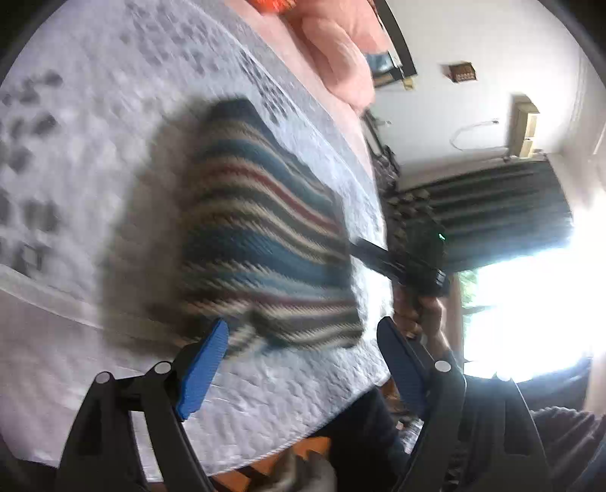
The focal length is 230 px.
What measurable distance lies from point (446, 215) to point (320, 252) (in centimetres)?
254.5

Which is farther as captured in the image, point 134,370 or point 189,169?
point 189,169

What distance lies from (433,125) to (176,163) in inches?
99.89

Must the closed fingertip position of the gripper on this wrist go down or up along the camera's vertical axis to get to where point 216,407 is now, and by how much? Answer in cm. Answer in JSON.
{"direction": "down", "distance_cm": 9.5}

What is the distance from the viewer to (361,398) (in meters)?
0.41

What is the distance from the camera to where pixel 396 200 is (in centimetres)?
256.9

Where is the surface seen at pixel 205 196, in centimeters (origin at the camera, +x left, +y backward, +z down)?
(7.2, -15.8, -4.5)

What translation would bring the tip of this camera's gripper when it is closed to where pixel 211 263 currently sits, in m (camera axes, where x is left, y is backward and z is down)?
(0.060, -0.016, -0.031)

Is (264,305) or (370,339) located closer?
(264,305)

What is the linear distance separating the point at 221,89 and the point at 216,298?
266 millimetres

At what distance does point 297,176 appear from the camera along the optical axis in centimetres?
24.1

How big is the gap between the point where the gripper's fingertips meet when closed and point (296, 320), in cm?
8.1

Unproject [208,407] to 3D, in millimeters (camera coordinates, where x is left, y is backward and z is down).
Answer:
(80, -156, 127)

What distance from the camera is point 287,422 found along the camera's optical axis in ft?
0.76

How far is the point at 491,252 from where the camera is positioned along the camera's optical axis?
1.83m

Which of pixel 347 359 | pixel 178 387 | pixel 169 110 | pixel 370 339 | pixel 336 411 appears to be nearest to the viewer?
pixel 178 387

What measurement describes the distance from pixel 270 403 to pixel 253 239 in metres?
0.18

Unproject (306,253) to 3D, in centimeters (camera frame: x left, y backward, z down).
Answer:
(-0.4, -23.8, -0.4)

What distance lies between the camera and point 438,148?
2.12m

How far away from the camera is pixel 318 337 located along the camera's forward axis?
0.781 ft

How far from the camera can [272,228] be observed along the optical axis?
0.19 meters

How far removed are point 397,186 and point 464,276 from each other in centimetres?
135.8

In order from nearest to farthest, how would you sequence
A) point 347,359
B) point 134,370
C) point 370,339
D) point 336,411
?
point 134,370 < point 336,411 < point 347,359 < point 370,339

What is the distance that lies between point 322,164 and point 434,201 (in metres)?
2.40

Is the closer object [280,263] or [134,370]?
[134,370]

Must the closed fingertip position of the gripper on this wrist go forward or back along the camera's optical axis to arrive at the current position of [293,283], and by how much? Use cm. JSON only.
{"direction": "forward", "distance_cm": 8.0}

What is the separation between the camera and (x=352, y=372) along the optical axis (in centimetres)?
40.5
